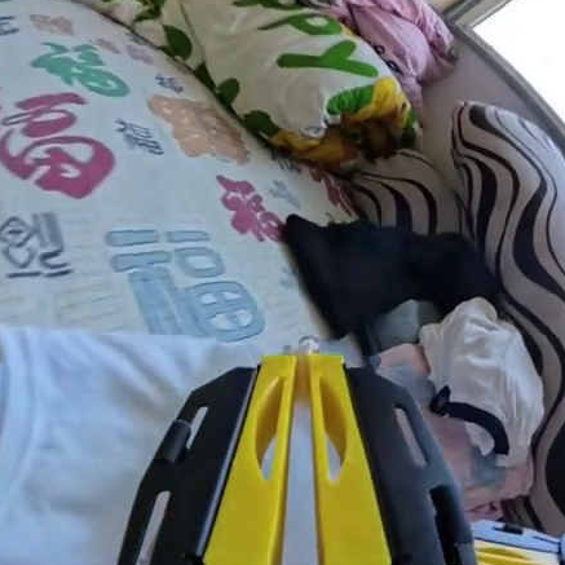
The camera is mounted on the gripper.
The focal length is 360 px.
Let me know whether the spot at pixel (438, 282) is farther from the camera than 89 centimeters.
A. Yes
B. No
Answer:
B
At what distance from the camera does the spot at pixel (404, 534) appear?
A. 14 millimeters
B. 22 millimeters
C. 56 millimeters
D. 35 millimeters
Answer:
C
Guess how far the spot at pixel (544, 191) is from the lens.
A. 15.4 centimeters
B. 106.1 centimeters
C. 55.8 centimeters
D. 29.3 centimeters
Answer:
C
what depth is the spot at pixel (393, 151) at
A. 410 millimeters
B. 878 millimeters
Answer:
B
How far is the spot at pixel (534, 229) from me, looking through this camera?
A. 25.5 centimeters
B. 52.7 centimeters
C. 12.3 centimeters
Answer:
B
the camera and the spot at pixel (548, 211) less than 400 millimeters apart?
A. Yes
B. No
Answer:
B
